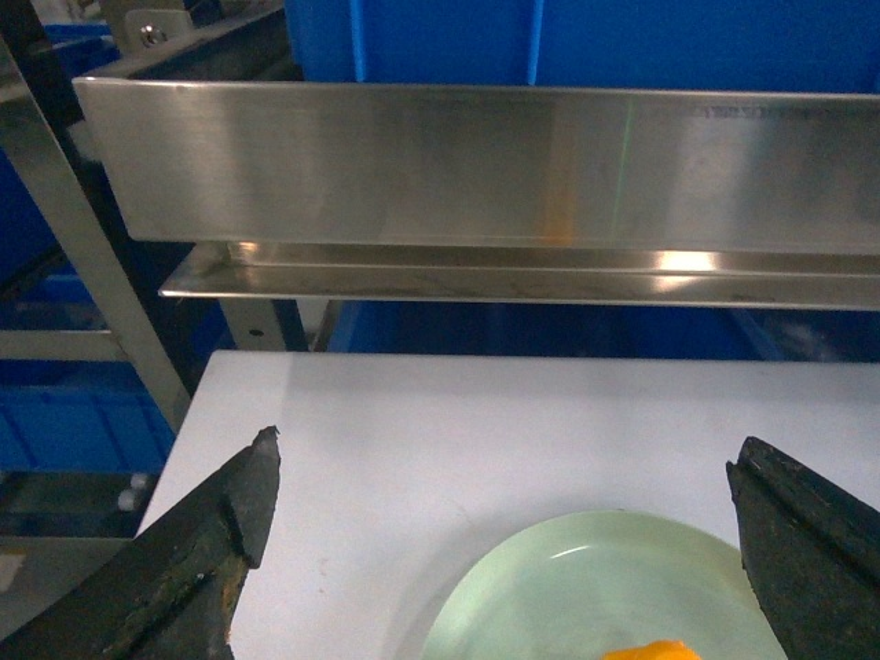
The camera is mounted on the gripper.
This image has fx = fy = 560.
Would a move to the left bring the gripper in line with the green plate at (585,585)?
no
From the tips of the fingers, how far forward along the approach axis is the green plate at (585,585)? I need it in centimeters.
9
